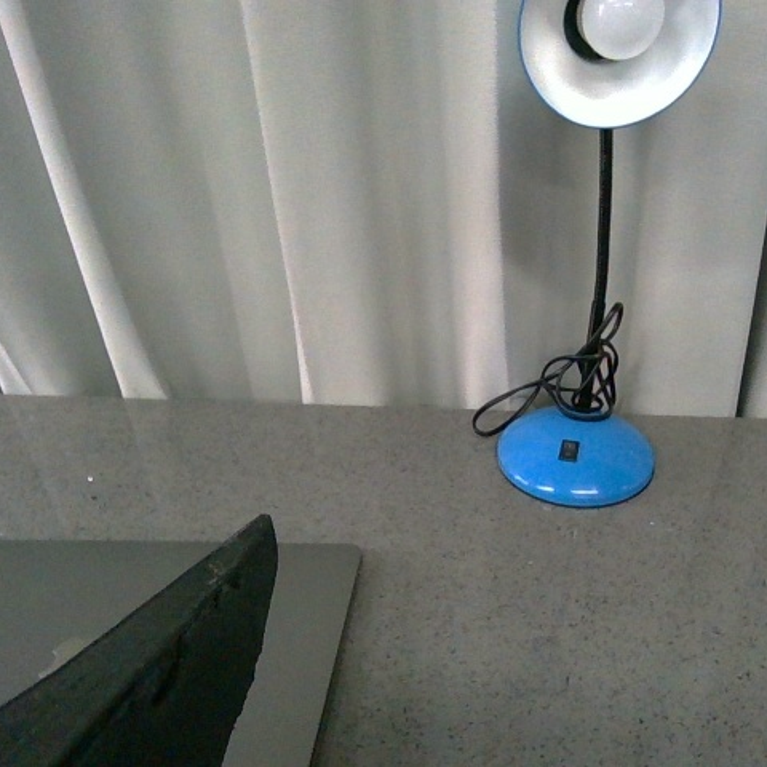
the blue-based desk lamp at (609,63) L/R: Right
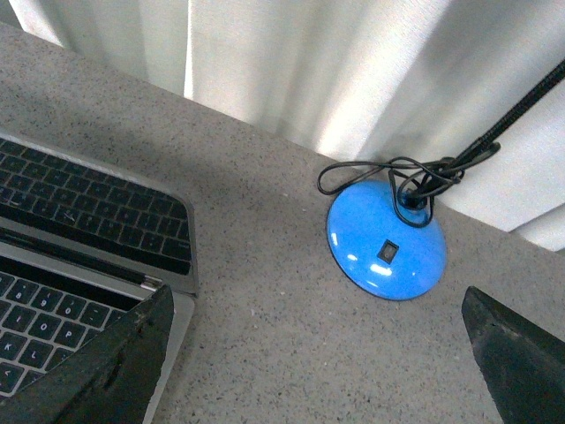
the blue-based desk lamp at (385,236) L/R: Right
